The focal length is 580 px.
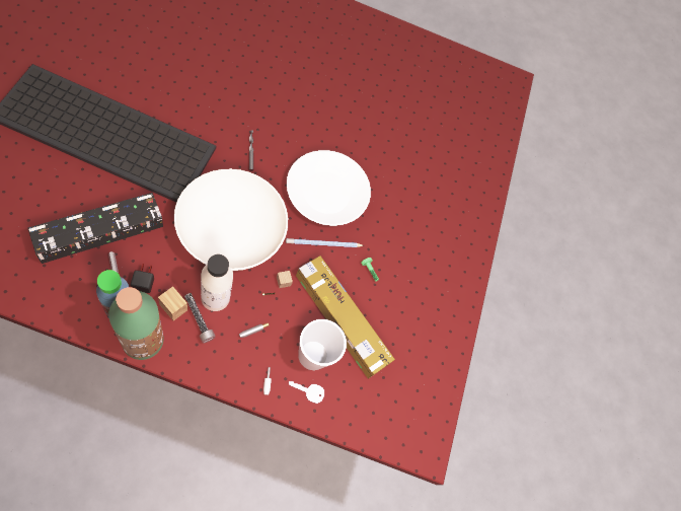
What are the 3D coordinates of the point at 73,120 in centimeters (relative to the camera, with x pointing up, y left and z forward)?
(23.4, 46.1, 98.1)

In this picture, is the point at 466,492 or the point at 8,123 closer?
the point at 8,123

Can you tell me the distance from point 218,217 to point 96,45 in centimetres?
42.3

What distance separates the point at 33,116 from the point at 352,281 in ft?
2.013

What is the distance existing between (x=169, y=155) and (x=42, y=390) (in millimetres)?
773

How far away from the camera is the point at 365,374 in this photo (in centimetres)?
93.7

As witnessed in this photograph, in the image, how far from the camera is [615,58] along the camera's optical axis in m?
2.318

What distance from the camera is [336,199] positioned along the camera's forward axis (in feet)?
3.448

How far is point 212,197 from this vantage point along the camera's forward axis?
98.3cm

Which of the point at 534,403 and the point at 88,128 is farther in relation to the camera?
the point at 534,403

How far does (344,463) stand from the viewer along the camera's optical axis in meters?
1.484

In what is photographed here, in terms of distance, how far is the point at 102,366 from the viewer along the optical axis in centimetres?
144.2

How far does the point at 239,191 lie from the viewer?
99.5 cm

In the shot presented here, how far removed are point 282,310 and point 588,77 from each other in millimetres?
1826

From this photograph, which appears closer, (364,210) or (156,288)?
(156,288)

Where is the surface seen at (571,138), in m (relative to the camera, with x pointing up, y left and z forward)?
(0.418, -0.821, 2.099)

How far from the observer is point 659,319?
1875mm
